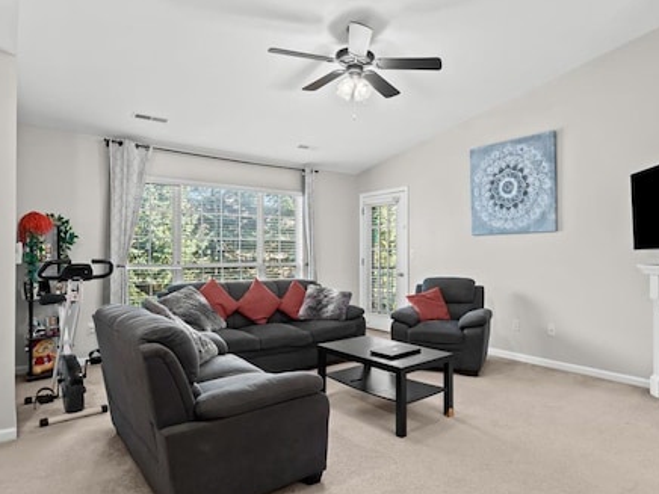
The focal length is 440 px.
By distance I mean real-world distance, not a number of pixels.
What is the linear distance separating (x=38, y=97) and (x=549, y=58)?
481 centimetres

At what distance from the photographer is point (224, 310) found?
15.2ft

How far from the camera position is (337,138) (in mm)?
5699

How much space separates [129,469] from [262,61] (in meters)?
3.23

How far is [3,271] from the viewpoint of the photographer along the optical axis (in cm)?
305

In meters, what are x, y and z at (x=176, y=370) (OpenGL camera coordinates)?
(-0.66, -0.54, -1.96)

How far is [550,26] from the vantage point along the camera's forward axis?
3.56m

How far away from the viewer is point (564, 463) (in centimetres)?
243

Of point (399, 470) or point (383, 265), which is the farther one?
point (383, 265)

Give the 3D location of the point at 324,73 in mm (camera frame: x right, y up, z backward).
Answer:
(-35, 1642, -4155)

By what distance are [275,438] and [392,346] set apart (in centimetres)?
152

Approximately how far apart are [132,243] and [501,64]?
452cm

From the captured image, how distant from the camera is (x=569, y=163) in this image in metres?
4.36

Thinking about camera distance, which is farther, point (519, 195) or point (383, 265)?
point (383, 265)

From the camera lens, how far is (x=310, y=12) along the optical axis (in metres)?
3.26

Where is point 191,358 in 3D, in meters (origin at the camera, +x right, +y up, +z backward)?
(-0.64, -0.53, -2.10)

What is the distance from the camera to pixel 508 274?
16.2ft

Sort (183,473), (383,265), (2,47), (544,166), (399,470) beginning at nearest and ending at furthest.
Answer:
(183,473), (399,470), (2,47), (544,166), (383,265)

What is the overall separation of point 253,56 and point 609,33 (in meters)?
3.16

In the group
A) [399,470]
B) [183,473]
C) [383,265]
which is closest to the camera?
[183,473]

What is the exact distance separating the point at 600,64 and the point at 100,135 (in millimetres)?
5346

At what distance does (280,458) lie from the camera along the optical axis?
216 cm

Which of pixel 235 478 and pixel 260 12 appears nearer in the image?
pixel 235 478
